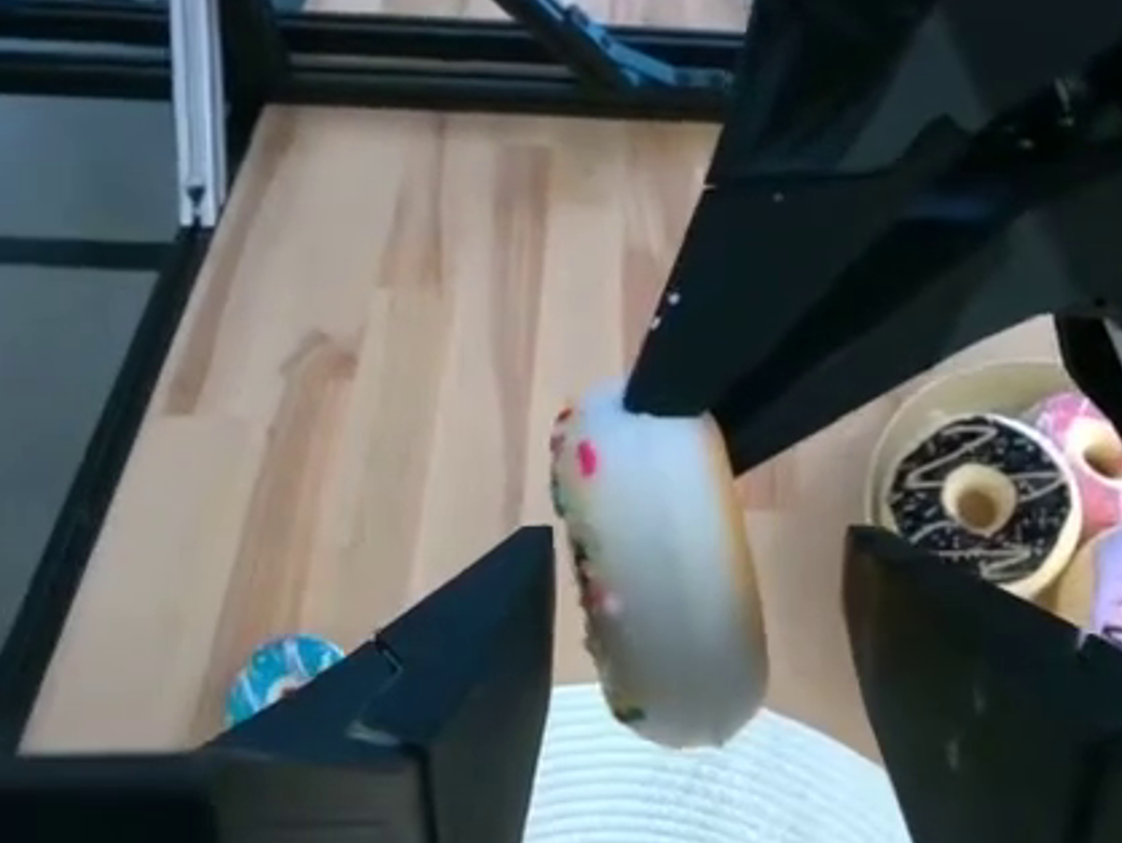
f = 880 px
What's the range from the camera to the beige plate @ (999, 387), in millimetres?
About 436 mm.

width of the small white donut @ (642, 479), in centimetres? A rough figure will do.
About 2 cm.

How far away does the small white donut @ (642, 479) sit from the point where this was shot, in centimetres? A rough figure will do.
About 10 cm.

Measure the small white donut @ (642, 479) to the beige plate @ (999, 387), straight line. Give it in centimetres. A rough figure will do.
About 39 cm.

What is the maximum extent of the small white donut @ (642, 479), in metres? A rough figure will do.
About 0.04 m.

